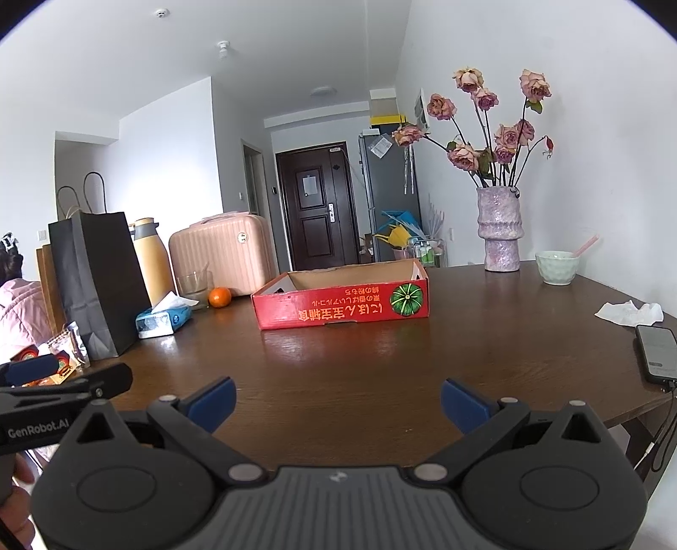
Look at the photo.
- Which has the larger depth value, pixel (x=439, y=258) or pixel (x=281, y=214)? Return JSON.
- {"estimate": "pixel (x=281, y=214)"}
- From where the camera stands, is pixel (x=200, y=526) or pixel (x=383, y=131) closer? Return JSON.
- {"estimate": "pixel (x=200, y=526)"}
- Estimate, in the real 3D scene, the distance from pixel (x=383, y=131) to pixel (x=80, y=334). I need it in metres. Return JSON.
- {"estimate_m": 3.44}
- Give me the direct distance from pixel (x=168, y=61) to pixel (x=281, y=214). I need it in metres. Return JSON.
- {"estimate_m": 3.28}
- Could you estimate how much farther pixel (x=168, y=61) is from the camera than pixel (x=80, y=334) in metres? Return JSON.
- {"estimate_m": 1.62}
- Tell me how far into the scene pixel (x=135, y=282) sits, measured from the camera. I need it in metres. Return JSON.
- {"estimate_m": 0.71}
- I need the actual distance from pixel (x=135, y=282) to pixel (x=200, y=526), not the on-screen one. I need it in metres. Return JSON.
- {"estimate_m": 0.85}
